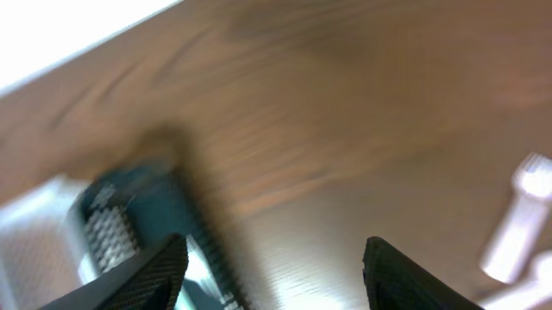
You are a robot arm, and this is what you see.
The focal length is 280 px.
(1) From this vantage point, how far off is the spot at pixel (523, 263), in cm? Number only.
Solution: 34.4
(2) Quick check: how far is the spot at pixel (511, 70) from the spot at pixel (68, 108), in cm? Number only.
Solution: 65.7
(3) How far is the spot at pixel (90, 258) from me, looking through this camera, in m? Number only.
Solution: 0.347
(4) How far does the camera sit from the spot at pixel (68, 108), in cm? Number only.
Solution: 45.3
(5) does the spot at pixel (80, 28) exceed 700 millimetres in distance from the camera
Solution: no
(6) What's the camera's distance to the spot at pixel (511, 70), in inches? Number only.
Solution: 14.4
